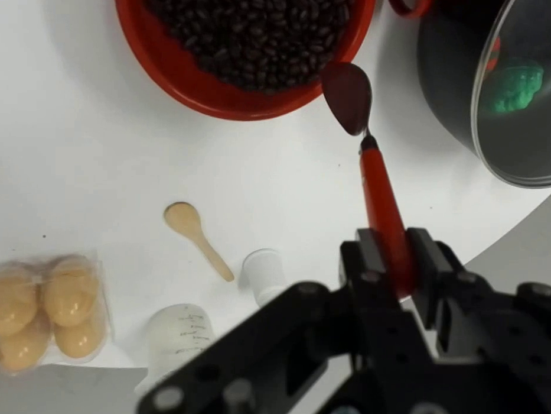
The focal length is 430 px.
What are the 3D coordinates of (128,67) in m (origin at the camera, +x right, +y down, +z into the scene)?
(-0.106, -0.102, 0.326)

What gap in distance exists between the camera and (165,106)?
35.1cm

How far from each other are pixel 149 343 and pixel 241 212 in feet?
0.585

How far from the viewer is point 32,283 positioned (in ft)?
1.256

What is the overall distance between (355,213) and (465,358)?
0.391 m

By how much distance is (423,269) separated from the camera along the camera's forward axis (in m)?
0.136

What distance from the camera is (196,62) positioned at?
0.305 meters

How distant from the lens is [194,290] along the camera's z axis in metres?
0.493

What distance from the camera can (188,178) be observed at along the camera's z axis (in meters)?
0.399

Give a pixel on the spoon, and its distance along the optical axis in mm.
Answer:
(378, 179), 180 mm

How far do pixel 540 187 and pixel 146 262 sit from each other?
1.249 feet

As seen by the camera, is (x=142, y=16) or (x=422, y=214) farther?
(x=422, y=214)

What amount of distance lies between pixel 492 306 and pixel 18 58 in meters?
0.328

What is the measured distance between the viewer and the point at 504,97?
38.0 centimetres

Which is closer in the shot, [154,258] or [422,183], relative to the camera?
[154,258]

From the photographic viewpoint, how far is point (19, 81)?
0.315 metres

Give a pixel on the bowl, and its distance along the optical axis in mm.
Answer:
(192,87), 295 mm

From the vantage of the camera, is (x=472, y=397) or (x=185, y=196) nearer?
(x=472, y=397)

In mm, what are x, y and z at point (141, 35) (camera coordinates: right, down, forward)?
(-81, -104, 272)
